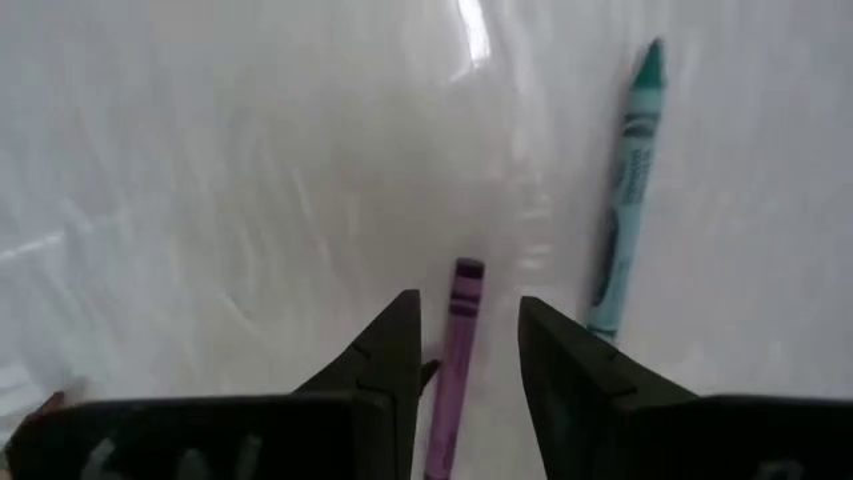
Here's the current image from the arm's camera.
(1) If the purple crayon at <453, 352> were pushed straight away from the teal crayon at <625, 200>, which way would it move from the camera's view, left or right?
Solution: Left
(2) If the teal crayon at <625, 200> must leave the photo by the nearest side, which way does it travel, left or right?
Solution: Right
